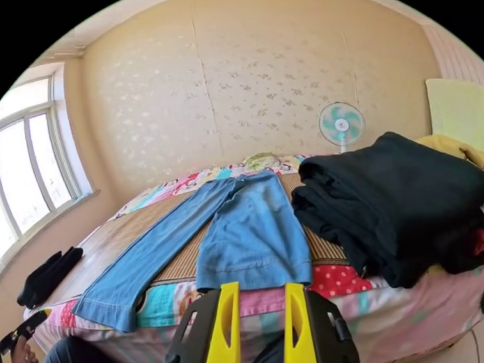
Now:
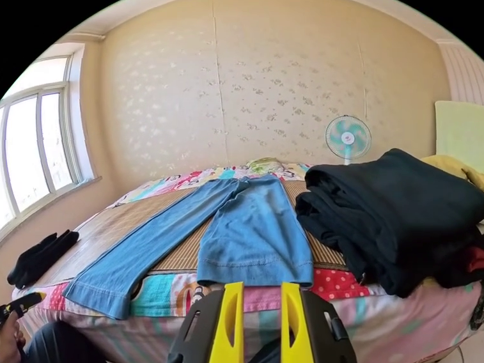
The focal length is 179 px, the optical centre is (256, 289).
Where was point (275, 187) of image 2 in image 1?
[272, 183]
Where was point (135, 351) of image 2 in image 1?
[147, 360]
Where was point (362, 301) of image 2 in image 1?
[365, 296]
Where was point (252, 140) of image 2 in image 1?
[245, 137]
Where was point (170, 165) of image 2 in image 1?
[167, 171]
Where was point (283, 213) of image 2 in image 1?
[280, 210]
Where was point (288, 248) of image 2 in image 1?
[286, 247]
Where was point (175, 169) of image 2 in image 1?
[172, 174]
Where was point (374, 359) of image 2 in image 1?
[383, 350]
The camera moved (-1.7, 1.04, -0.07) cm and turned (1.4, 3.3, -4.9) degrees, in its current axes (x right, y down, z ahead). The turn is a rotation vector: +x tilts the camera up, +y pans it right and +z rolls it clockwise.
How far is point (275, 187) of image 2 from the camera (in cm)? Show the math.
Same point in image 1: (272, 183)
Lens distortion: too large to triangulate
Depth by eye ≈ 70.0 cm
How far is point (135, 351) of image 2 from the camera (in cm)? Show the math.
Same point in image 1: (147, 360)
Lens distortion: too large to triangulate
Depth by eye ≈ 35.1 cm
